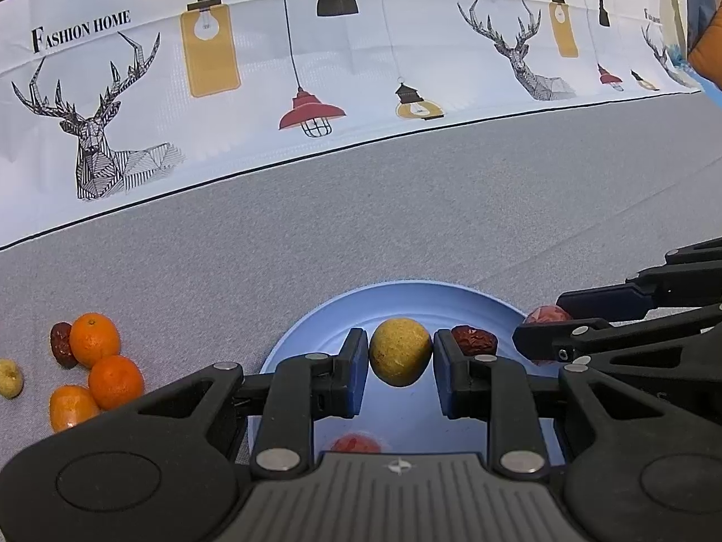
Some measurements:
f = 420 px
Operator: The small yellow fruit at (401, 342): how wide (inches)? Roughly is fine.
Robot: 1
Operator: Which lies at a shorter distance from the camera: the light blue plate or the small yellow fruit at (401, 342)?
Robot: small yellow fruit
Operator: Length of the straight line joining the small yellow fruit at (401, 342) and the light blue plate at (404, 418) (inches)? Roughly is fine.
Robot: 4
